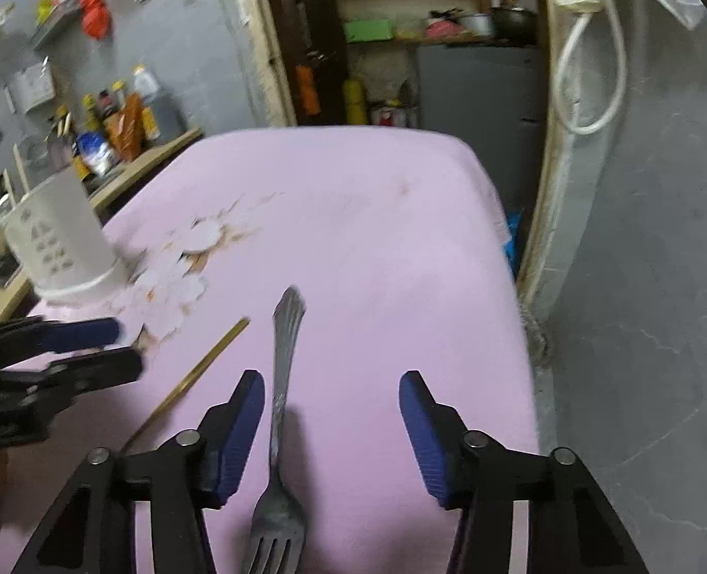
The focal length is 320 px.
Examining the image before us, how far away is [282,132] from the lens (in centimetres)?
46.6

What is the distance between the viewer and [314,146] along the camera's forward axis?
1.310 ft

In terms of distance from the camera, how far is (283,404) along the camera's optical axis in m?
0.143

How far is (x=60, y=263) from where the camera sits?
0.659 feet

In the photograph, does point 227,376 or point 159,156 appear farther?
point 159,156

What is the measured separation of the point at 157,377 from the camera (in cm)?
16.8

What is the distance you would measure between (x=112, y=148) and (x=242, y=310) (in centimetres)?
96.1

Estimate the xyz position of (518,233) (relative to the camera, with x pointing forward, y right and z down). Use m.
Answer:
(1.016, 0.591, -0.194)

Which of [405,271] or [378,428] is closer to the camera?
[378,428]

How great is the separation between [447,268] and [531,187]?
3.740 ft

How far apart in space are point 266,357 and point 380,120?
5.401 feet

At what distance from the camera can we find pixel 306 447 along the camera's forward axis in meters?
0.125

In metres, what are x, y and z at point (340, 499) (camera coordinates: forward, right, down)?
(0.107, -0.004, 0.086)

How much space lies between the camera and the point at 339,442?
0.125 meters

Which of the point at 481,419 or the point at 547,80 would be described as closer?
the point at 481,419

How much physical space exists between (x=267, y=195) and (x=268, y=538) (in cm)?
30.0

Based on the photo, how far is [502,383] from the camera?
139 mm

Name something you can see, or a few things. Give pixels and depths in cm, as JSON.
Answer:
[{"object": "steel fork", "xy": [279, 447], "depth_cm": 12.6}, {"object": "white plastic holder", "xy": [60, 236], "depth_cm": 18.7}]
